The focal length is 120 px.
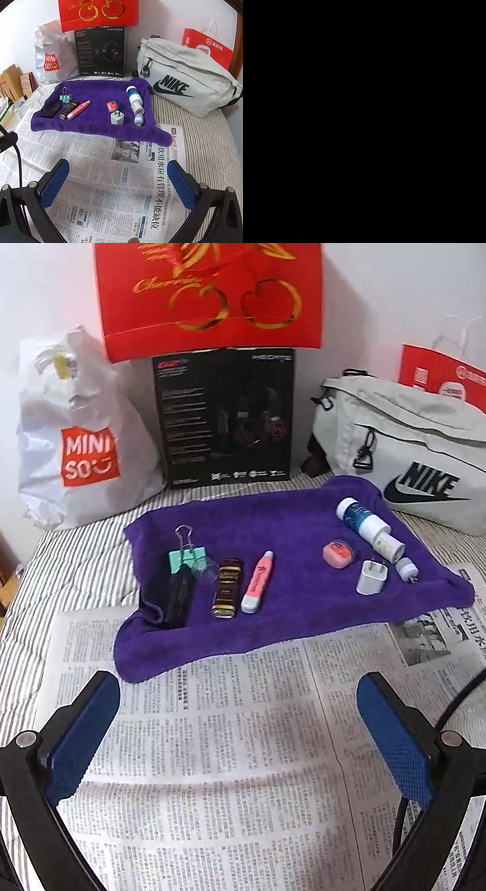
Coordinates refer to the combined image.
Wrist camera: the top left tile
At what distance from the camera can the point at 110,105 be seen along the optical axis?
32.2cm

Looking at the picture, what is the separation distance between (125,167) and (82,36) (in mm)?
489

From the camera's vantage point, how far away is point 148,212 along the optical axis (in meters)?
0.161

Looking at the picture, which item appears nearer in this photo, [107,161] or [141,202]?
[141,202]

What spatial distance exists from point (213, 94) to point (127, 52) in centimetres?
39.0

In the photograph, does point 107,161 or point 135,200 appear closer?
point 135,200

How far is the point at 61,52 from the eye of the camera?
355 mm

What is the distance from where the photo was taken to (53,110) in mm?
315

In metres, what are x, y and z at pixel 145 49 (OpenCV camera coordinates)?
(0.085, -0.248, 0.336)

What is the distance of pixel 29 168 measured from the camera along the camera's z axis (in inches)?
7.76

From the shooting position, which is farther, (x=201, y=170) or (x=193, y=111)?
(x=193, y=111)

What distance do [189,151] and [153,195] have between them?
146 mm

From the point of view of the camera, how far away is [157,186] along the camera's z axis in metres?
0.196

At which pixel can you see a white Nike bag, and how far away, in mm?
(187, 78), 292 mm

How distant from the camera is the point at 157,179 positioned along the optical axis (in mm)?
208

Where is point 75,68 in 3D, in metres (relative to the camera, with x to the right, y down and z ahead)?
(-0.216, -0.252, 0.473)

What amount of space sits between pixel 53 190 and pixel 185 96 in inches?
15.08

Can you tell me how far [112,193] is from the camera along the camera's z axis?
186 mm
